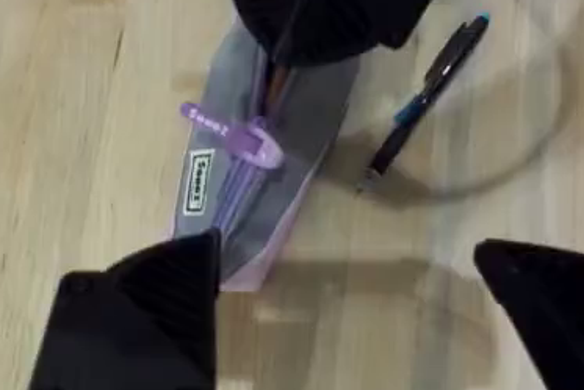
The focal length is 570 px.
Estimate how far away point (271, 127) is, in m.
0.30
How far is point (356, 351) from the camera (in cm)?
36.2
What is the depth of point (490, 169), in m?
0.37
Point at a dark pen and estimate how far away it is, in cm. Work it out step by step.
Pixel: (467, 36)
Endpoints: (359, 190), (482, 14)
Size in pixels = √((482 - 359)² + (190 - 14)²) = 215 px
Real size ≈ 14.4 cm
Depth = focal length × real size / size in pixels = 570 × 14.4 / 215 = 38.2 cm
